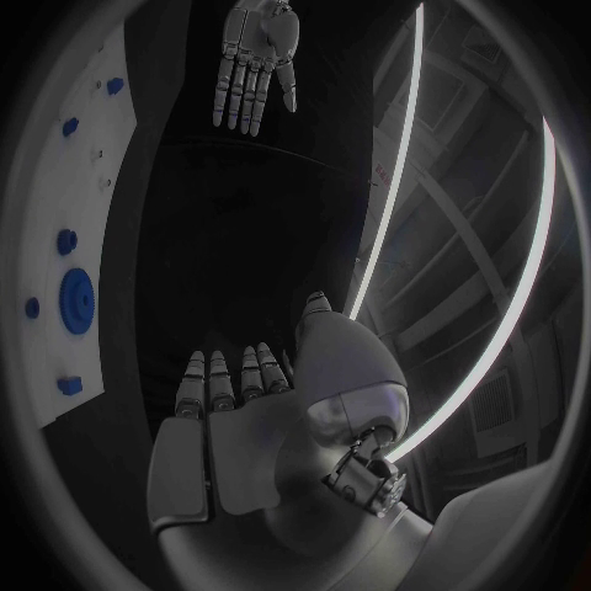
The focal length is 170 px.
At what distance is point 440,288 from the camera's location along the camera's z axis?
1.532 m
